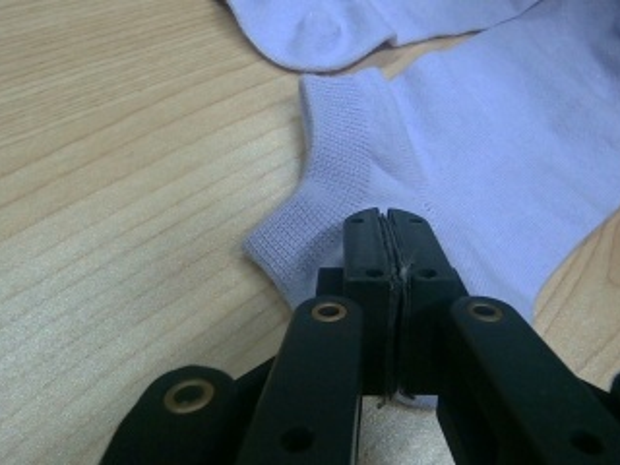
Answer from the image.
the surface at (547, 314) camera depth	11 cm
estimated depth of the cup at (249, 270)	not in this picture
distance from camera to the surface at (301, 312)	7 cm
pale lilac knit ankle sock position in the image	(524, 146)
